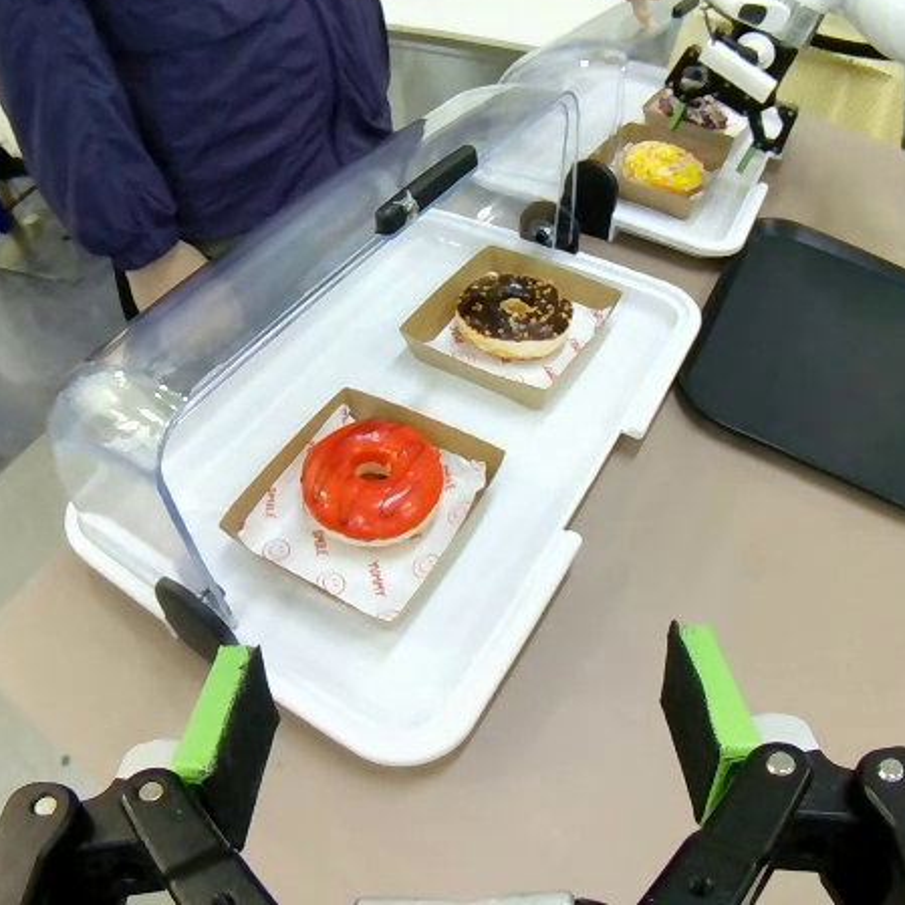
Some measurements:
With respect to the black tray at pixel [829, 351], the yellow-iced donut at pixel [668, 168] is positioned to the left in the frame.
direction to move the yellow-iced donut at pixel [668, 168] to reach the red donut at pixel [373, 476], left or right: left
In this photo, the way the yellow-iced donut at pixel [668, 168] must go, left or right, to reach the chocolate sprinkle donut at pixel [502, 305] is left.
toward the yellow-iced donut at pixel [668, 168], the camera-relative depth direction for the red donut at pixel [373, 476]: farther
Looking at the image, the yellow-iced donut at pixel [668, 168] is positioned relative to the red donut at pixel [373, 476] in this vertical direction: up.
